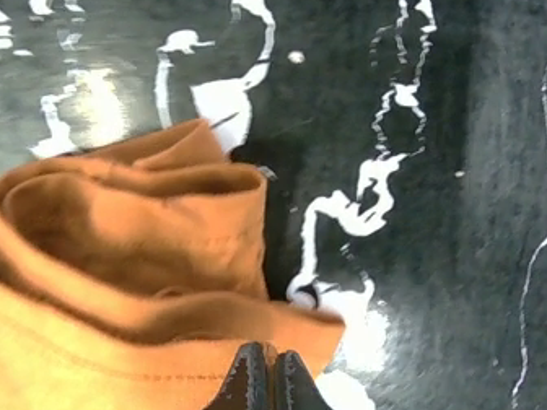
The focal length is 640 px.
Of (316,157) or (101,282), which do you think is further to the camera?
(316,157)

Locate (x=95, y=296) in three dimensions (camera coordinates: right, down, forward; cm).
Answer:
(-4.0, 2.1, 14.2)

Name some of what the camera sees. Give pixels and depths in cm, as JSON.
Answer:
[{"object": "underwear", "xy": [95, 308], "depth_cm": 14.2}]

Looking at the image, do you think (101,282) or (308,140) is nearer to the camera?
(101,282)

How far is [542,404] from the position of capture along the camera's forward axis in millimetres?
177

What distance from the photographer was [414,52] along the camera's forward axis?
0.156m

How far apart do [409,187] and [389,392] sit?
0.061 m

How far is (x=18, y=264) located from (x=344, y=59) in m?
0.090

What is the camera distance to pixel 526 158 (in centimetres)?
16.0

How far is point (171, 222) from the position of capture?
0.151 metres

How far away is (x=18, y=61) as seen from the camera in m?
0.168

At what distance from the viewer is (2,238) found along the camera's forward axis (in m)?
0.147

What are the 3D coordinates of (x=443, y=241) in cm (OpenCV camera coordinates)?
(4.5, 1.0, 16.7)

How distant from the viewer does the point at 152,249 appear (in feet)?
0.504

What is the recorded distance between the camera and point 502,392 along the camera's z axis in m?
0.177

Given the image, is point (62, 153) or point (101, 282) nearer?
point (101, 282)

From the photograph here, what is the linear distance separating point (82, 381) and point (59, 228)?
3.8 cm

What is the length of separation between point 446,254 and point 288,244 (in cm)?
4.2
